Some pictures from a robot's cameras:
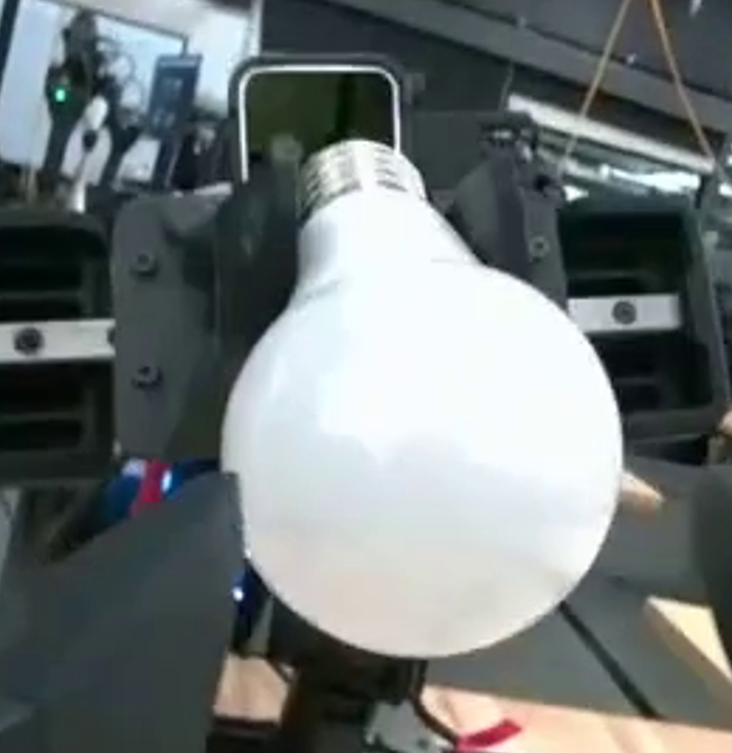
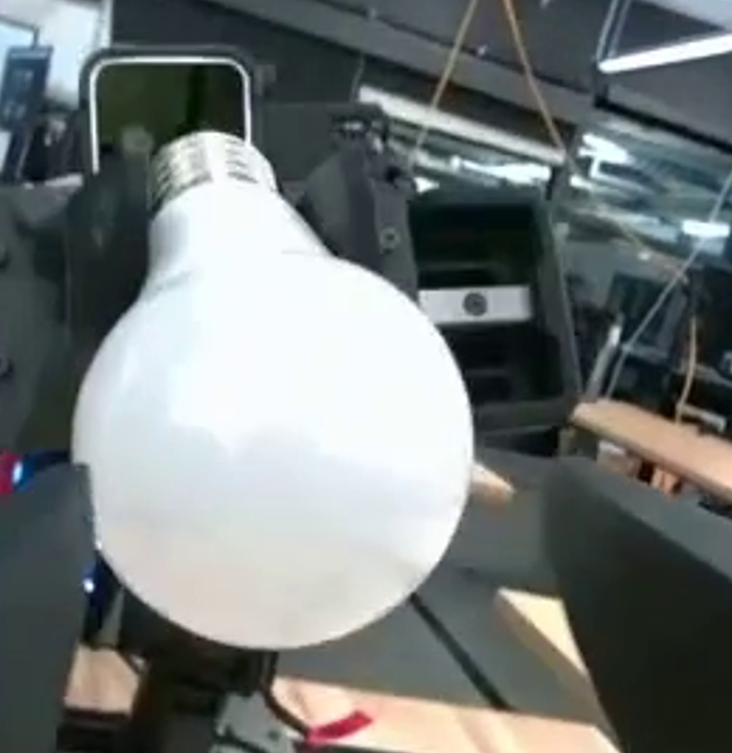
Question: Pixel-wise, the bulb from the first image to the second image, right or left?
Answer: left

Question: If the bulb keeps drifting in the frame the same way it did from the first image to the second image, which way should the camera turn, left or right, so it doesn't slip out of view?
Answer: left

